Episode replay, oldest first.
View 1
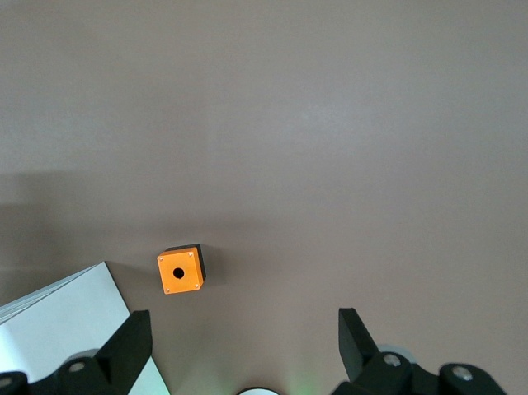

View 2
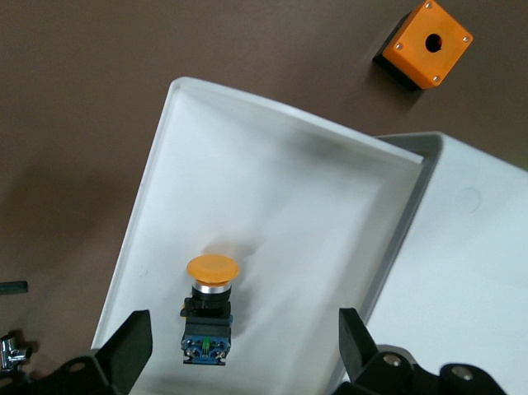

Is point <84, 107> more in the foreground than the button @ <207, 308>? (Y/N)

N.

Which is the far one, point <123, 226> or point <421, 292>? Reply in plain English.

Point <123, 226> is further away.

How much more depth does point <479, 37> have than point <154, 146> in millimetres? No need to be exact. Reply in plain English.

Around 219 millimetres deeper.

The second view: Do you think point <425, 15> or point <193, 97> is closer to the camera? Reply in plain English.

It's point <193, 97>.

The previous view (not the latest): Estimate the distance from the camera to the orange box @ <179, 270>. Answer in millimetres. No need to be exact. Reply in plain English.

It's roughly 623 millimetres from the lens.

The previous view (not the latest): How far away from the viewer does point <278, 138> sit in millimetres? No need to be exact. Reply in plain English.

It's roughly 637 millimetres from the lens.

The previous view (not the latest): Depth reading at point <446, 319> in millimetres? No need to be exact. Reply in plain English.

About 675 millimetres from the camera.

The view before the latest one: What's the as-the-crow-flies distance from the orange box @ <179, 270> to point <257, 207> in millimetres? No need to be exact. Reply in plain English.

I'd say 196 millimetres.

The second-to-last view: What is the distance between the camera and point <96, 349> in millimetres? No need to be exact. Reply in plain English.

It's about 534 millimetres away.

